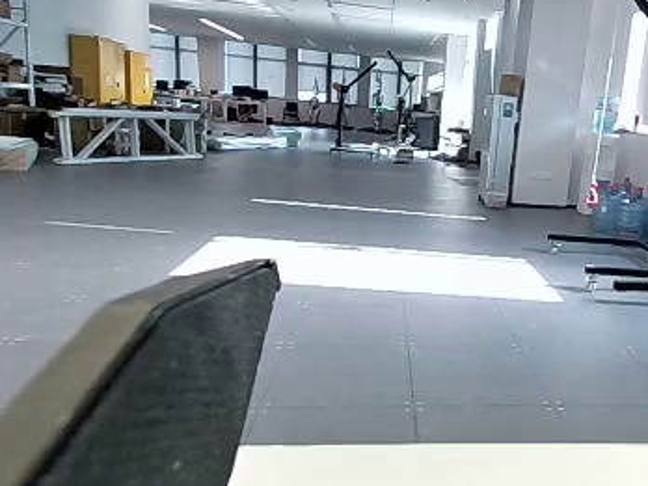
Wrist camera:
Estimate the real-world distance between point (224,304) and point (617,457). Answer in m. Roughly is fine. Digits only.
0.39
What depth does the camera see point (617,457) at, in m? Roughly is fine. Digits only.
0.37
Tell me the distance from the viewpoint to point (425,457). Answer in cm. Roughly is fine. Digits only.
38
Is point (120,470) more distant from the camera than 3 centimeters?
Yes.
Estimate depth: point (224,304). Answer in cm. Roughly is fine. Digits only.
9
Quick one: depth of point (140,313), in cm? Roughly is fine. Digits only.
7
